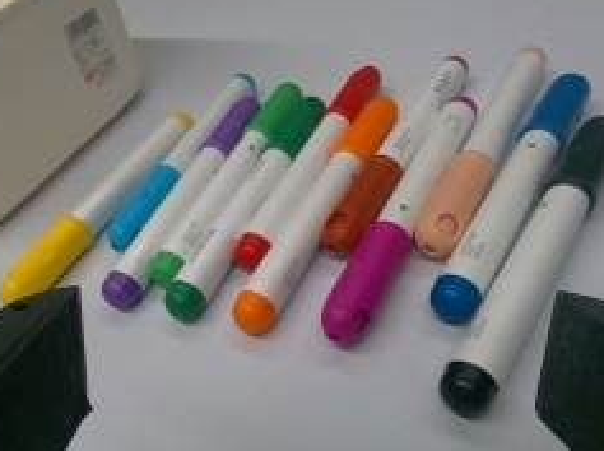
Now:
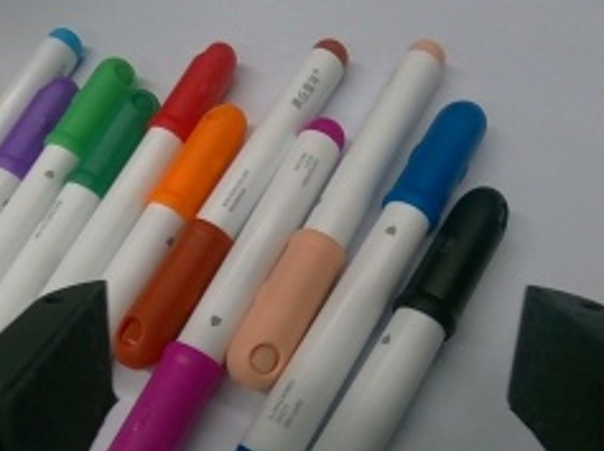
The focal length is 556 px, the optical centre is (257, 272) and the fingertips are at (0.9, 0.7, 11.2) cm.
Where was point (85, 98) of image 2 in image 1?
[271, 103]
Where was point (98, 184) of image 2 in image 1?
[291, 149]
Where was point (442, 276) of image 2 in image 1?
[579, 165]
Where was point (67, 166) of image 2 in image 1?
[263, 143]
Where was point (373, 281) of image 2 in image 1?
[524, 174]
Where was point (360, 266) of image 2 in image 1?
[512, 167]
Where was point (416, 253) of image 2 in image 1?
[554, 159]
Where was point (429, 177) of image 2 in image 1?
[554, 113]
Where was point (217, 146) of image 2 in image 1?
[381, 118]
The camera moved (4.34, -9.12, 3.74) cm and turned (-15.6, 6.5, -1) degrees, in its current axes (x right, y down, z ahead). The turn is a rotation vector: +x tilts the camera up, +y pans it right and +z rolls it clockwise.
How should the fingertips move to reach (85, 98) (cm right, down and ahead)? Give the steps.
Match in image 1: (271, 103)
Lens distortion: small
With the camera's turn undone = (271, 103) rotated by (15.6, -6.5, 1) degrees = (210, -84)
Disparity in y = -84 - 98 = -182 px
Pixels from centre = -84 - 272 = -356 px
Depth = (focal length * move down - pixels from centre * move ahead) / disparity = (556 * (-9.12) - (-356) * 3.74) / (-182) = (-5070.72 - (-1331.44)) / (-182) = -3739.28 / (-182) = 20.5 cm
Right of the camera = (x - centre x) * depth / focal length = (85 - 257) * 20.5 / 556 = -6.3 cm
Down from the camera = (y - centre y) * depth / focal length = (98 - 272) * 20.5 / 556 = -6.4 cm
Offset = (right, down, depth) - fingertips = (-6.3, -6.4, 20.5) - (0.9, 0.7, 11.2) = (-7.2, -7.1, 9.3) cm
Between the fingers? no
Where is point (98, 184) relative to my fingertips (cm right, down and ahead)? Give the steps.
Match in image 1: (291, 149)
Lens distortion: small
With the camera's turn undone = (291, 149) rotated by (15.6, -6.5, 1) degrees = (231, -24)
Disparity in y = -24 - 184 = -208 px
Pixels from centre = -24 - 272 = -296 px
Depth = (focal length * move down - pixels from centre * move ahead) / disparity = (556 * (-9.12) - (-296) * 3.74) / (-208) = (-5070.72 - (-1107.04)) / (-208) = -3963.68 / (-208) = 19.1 cm
Right of the camera = (x - centre x) * depth / focal length = (98 - 257) * 19.1 / 556 = -5.5 cm
Down from the camera = (y - centre y) * depth / focal length = (184 - 272) * 19.1 / 556 = -3.0 cm
Offset = (right, down, depth) - fingertips = (-5.5, -3.0, 19.1) - (0.9, 0.7, 11.2) = (-6.4, -3.7, 7.9) cm
Between the fingers? no
